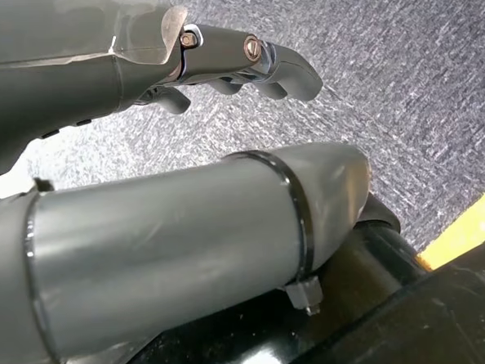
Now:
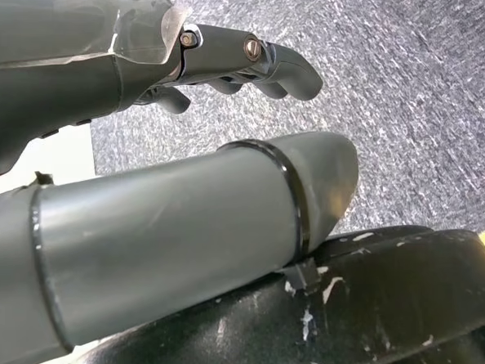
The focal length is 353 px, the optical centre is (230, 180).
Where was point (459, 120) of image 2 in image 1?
[381, 150]
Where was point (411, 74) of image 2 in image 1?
[331, 121]
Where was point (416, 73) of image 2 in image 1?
[335, 119]
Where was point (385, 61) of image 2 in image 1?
[307, 115]
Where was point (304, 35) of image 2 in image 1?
[234, 107]
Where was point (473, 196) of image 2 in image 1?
[413, 212]
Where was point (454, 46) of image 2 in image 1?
[358, 91]
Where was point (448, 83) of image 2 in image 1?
[363, 121]
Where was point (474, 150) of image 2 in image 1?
[401, 172]
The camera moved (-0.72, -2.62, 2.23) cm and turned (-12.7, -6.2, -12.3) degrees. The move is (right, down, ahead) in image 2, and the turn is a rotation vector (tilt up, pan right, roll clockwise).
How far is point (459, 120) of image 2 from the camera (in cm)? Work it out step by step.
Match in image 1: (381, 150)
Lens distortion: small
Without the rotation = (381, 150) rotated by (12.7, 6.2, 12.3) degrees = (447, 106)
Shift in y = 106 - 120 = -14 px
Pixels from centre = 106 - 180 = -74 px
Depth = (focal length × move down - pixels from centre × move ahead) / shift = (353 × (-2.62) - (-74) × 2.23) / (-14) = (-924.86 - (-165.02)) / (-14) = -759.84 / (-14) = 54.3 cm
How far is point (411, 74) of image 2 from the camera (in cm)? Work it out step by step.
Match in image 1: (331, 121)
Lens distortion: small
Without the rotation = (331, 121) rotated by (12.7, 6.2, 12.3) degrees = (401, 63)
Shift in y = 63 - 74 = -11 px
Pixels from centre = 63 - 180 = -117 px
Depth = (focal length × move down - pixels from centre × move ahead) / shift = (353 × (-2.62) - (-117) × 2.23) / (-11) = (-924.86 - (-260.91)) / (-11) = -663.95 / (-11) = 60.4 cm
